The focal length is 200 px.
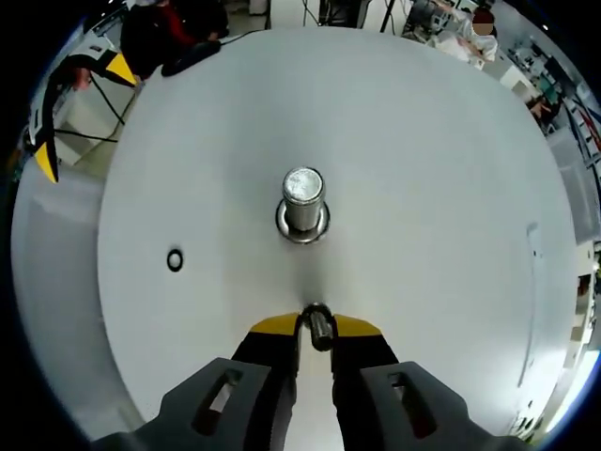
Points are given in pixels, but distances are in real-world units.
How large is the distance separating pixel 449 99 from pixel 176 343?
1.480 ft

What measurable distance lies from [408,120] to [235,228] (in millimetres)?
209

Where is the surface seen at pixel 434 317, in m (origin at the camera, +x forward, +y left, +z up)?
(0.134, -0.108, -0.074)

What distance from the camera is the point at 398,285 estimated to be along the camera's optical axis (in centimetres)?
14.0

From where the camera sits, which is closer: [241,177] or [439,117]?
[241,177]

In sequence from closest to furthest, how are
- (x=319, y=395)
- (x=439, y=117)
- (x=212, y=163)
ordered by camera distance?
(x=319, y=395), (x=212, y=163), (x=439, y=117)

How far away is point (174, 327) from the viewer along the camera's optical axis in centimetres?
12.7

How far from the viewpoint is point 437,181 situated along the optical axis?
161 mm

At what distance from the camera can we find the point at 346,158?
0.162m

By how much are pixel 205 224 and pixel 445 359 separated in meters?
0.249

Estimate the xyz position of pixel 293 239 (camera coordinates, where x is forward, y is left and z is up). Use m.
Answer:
(0.129, 0.009, -0.006)

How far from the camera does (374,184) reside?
0.157 metres

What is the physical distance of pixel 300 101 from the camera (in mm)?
177

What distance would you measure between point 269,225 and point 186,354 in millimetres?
136

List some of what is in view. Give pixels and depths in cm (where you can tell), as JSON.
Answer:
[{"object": "large steel bolt", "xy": [303, 199], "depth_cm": 8.2}, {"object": "small metal bolt", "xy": [318, 325]}]

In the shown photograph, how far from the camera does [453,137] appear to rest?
6.92 inches

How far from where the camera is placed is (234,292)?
13.7 cm

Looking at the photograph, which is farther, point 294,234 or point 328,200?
point 328,200
